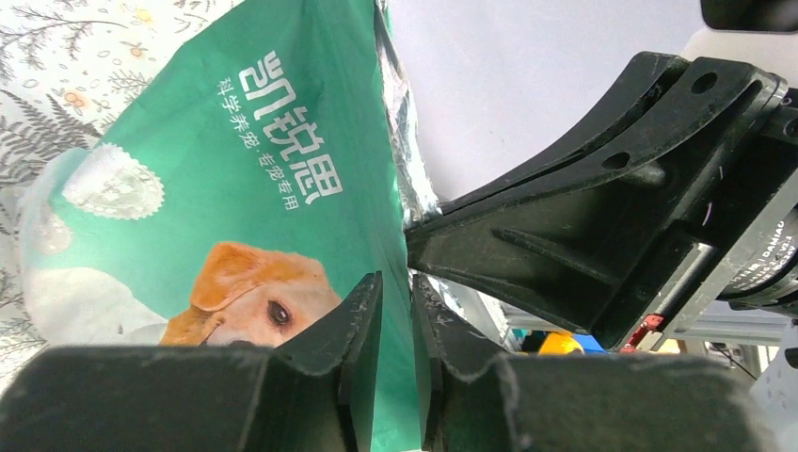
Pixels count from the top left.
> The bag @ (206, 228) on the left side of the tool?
Yes.
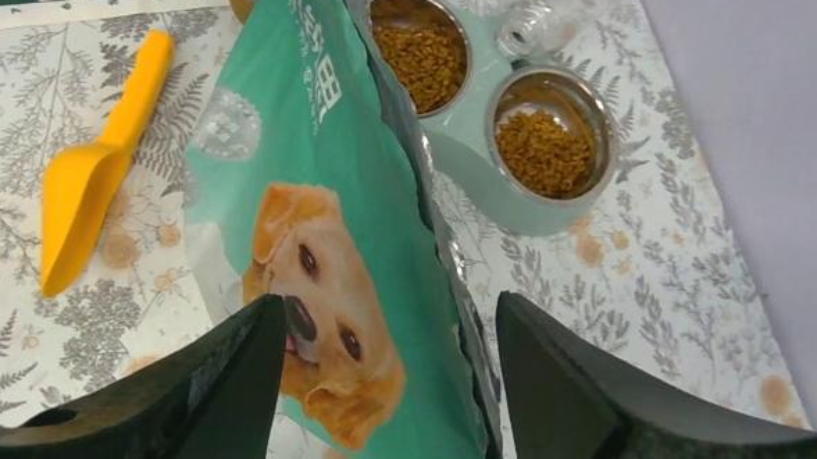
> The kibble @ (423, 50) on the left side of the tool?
No.
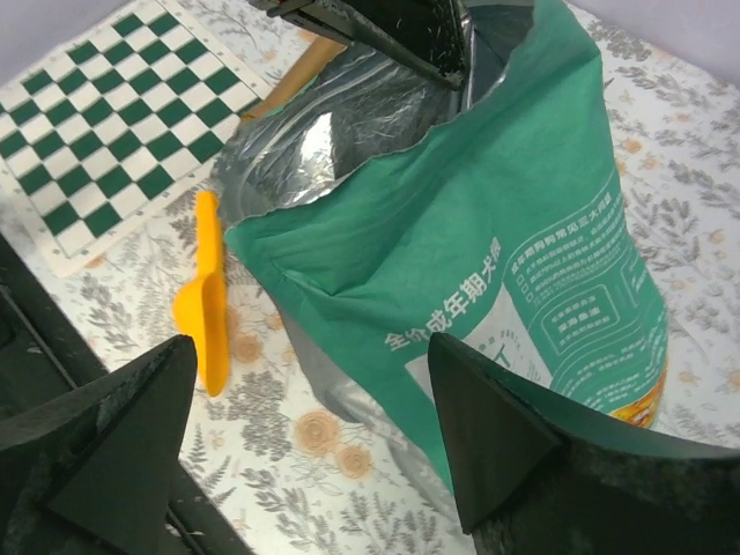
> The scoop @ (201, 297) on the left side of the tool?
Yes.
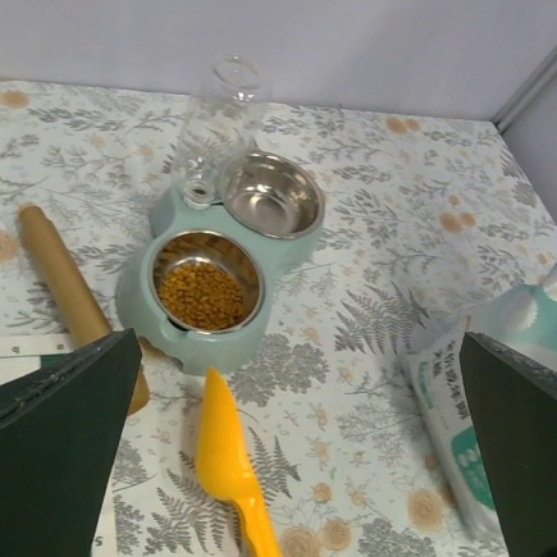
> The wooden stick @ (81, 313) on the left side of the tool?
Yes.
